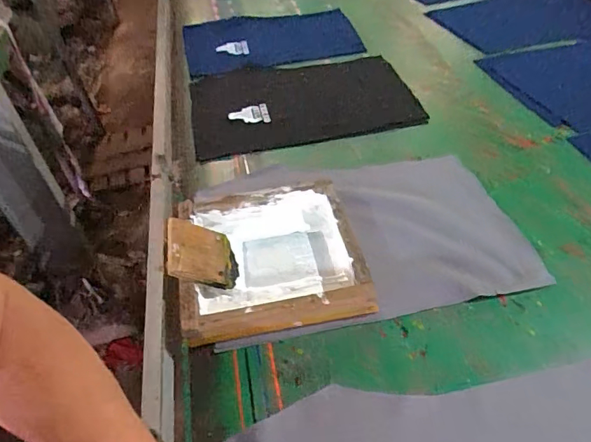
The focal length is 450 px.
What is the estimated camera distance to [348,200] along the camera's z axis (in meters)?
0.763

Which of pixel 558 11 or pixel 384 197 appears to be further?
pixel 558 11

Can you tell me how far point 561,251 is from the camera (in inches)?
25.99

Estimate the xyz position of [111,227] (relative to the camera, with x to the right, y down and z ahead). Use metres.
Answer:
(-0.805, 0.029, 1.948)

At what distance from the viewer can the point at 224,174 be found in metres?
0.864

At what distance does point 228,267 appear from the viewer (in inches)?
26.00

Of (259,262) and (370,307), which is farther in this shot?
(259,262)

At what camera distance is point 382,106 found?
1.029 meters

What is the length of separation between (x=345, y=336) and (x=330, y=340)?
0.020 meters

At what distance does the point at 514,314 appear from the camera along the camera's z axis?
1.959 ft

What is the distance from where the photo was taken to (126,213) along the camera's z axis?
1950mm

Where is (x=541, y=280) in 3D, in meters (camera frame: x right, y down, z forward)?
(0.340, 0.082, 0.632)

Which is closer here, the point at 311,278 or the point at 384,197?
the point at 311,278

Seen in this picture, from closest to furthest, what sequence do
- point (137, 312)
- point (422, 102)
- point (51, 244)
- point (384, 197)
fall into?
point (384, 197), point (422, 102), point (51, 244), point (137, 312)

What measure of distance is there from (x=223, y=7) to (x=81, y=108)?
146.1 centimetres

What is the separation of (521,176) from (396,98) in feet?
1.167

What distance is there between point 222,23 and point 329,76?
1.535 feet

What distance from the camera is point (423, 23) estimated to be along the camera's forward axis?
4.340 feet

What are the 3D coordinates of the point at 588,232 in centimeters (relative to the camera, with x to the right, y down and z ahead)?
(42.8, 1.7, 67.2)

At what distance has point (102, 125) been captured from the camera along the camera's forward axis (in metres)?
2.572

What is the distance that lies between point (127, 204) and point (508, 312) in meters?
1.728

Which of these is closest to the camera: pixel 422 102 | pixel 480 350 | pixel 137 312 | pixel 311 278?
pixel 480 350

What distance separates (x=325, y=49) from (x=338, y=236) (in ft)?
2.080
